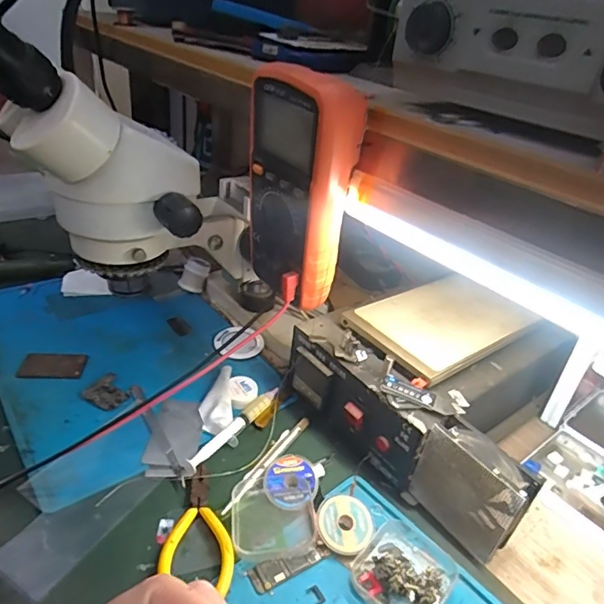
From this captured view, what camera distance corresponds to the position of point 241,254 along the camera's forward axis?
530 mm

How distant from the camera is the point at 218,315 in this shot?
0.633m

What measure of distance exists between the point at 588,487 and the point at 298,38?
50.1 cm

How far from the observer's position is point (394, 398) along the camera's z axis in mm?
396

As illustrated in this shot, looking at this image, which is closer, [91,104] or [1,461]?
[91,104]

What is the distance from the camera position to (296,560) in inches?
14.12

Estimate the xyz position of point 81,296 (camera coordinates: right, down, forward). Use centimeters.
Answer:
(-28.5, -0.7, 62.7)

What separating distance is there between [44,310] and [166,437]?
27.2cm

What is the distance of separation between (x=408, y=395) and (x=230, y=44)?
40.9cm

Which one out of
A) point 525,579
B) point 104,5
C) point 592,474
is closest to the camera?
point 525,579

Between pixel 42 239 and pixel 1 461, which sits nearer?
pixel 1 461

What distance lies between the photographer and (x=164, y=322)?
59.8 cm

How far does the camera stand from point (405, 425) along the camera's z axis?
39.0 cm

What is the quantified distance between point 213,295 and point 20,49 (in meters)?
0.374

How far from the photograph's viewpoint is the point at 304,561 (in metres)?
0.359

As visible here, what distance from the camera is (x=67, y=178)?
0.378 meters

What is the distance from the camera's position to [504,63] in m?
0.275

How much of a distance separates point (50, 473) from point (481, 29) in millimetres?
452

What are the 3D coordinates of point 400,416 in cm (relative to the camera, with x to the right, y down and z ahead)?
(7.9, 9.2, 38.9)

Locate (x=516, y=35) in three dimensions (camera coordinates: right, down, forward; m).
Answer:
(0.118, -0.146, 0.266)

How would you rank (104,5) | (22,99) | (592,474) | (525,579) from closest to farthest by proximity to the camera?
(22,99) < (525,579) < (592,474) < (104,5)

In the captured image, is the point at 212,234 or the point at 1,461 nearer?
the point at 1,461

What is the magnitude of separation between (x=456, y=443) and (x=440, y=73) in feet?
0.859
